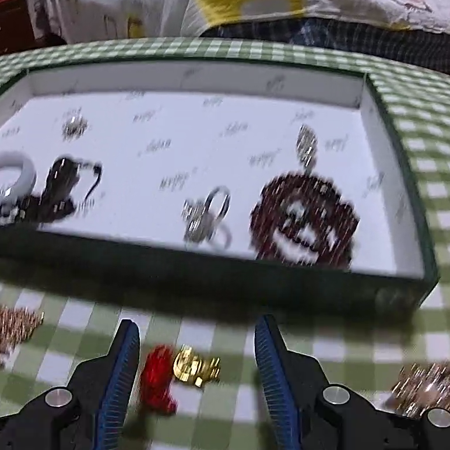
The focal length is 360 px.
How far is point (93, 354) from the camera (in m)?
0.146
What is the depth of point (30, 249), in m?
0.163
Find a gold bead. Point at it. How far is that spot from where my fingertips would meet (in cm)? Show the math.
Where the fingertips would meet: pixel (200, 338), depth: about 12.9 cm
Gold bead: pixel (178, 371), depth: about 13.7 cm
Forward = object depth - fingertip depth = 13.7 - 12.9 = 0.8 cm
Right of the fingertips: about -0.9 cm
Down from the fingertips: about 1.6 cm
Total distance = sqrt(forward^2 + right^2 + down^2) = sqrt(0.8^2 + (-0.9)^2 + 1.6^2) = 2.0 cm
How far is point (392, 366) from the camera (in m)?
0.132
